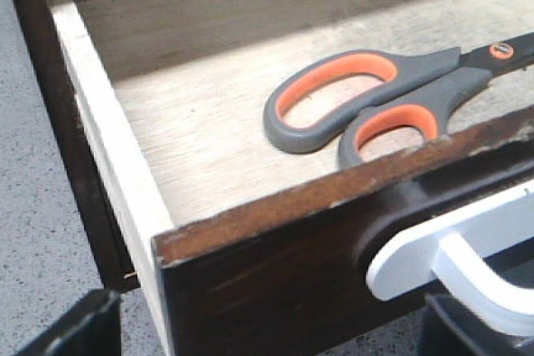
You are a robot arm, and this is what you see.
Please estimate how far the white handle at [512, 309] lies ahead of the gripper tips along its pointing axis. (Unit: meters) 0.04 m.
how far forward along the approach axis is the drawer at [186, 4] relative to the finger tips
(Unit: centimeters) 24 cm.
